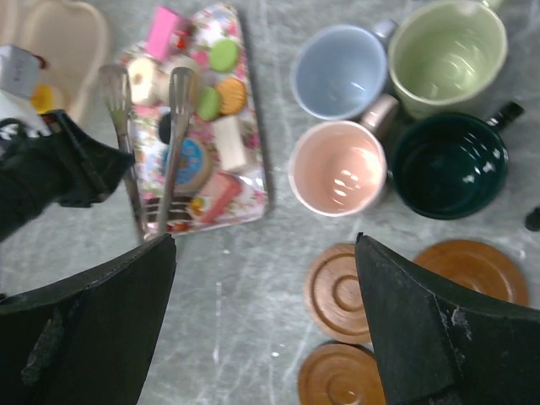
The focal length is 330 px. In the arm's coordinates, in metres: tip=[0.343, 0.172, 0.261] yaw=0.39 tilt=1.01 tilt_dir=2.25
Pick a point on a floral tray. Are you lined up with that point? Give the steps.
Floral tray: at (216, 23)
Where the gripper would land if lowered straight down: (363, 231)
Offset right in the picture ~ -0.193 m
Offset up in the picture ~ 0.287 m
Picture right, in the arm's axes = (cos(yaw), sin(yaw)) = (cos(0.39), sin(0.39)) = (0.925, 0.380)
Picture up, in the arm's axes = (-sin(yaw), cos(yaw)) = (-0.380, 0.925)
Move = offset right * picture right + offset up * picture up = -0.193 * (0.925, 0.380) + 0.287 * (-0.380, 0.925) = (-0.288, 0.192) m
Target = tip + move = (0.343, 0.172) + (-0.288, 0.192) = (0.055, 0.364) m
Length of the move = sqrt((-0.288)**2 + 0.192**2) = 0.346 m
Lined up (within 0.02 m)? 0.346 >= 0.02, so no
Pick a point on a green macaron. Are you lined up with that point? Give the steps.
Green macaron: at (224, 52)
Where the gripper would land if lowered straight down: (363, 231)
Offset right in the picture ~ -0.176 m
Offset up in the picture ~ 0.238 m
Picture right, in the arm's axes = (cos(yaw), sin(yaw)) = (cos(0.39), sin(0.39)) = (0.925, 0.380)
Picture up, in the arm's axes = (-sin(yaw), cos(yaw)) = (-0.380, 0.925)
Move = offset right * picture right + offset up * picture up = -0.176 * (0.925, 0.380) + 0.238 * (-0.380, 0.925) = (-0.253, 0.153) m
Target = tip + move = (0.343, 0.172) + (-0.253, 0.153) = (0.090, 0.325) m
Length of the move = sqrt((-0.253)**2 + 0.153**2) = 0.296 m
Lined up (within 0.02 m)? 0.296 >= 0.02, so no
